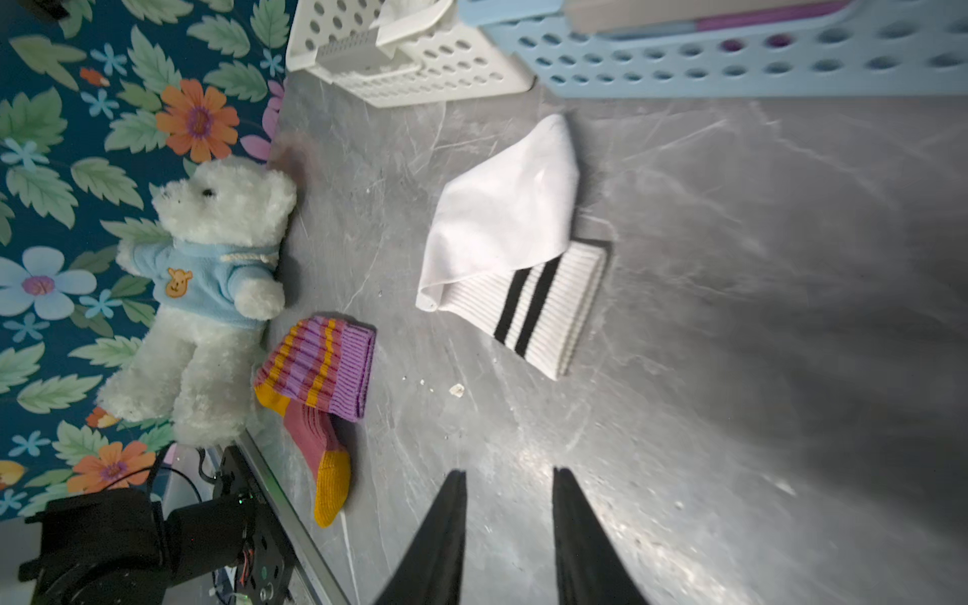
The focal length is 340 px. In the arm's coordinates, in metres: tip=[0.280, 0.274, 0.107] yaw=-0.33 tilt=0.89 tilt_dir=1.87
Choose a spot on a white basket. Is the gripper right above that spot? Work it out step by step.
White basket: at (455, 68)
Going straight down, the gripper lands at: (614, 438)
Offset right in the picture ~ -0.074 m
Offset up in the picture ~ 0.208 m
Picture right, in the arm's axes = (cos(yaw), sin(yaw)) = (cos(-0.33), sin(-0.33)) = (0.946, -0.324)
Picture up, in the arm's axes = (-sin(yaw), cos(yaw)) = (0.324, 0.946)
Move = offset right * picture right + offset up * picture up = -0.074 * (0.946, -0.324) + 0.208 * (0.324, 0.946) = (-0.003, 0.221) m
Target = tip + move = (0.280, 0.274) + (-0.003, 0.221) = (0.277, 0.495) m
Length of the move = sqrt((-0.003)**2 + 0.221**2) = 0.221 m
Lined up (within 0.02 m)? 0.221 >= 0.02, so no
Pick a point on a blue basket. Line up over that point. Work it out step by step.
Blue basket: at (889, 47)
Going straight down, the gripper lands at: (614, 438)
Offset right in the picture ~ 0.107 m
Offset up in the picture ~ 0.125 m
Picture right, in the arm's axes = (cos(yaw), sin(yaw)) = (cos(-0.33), sin(-0.33)) = (0.946, -0.324)
Picture up, in the arm's axes = (-sin(yaw), cos(yaw)) = (0.324, 0.946)
Move = offset right * picture right + offset up * picture up = 0.107 * (0.946, -0.324) + 0.125 * (0.324, 0.946) = (0.142, 0.084) m
Target = tip + move = (0.280, 0.274) + (0.142, 0.084) = (0.422, 0.358) m
Length of the move = sqrt(0.142**2 + 0.084**2) = 0.165 m
Already lined up (within 0.02 m)? 0.165 >= 0.02, so no
